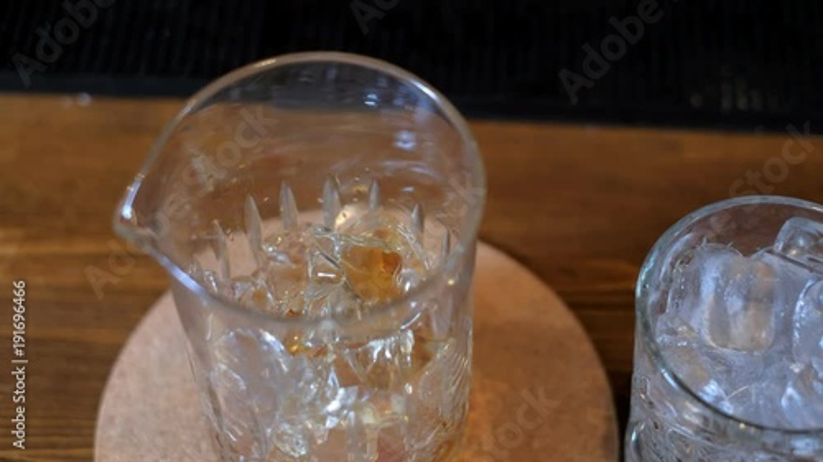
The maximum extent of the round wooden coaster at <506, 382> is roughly 14.5 cm.
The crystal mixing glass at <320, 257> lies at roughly 50.4 cm from the camera.
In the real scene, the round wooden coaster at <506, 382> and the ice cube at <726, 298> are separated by 7.5 cm, point to point.
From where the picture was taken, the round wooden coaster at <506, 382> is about 51.7 cm away.
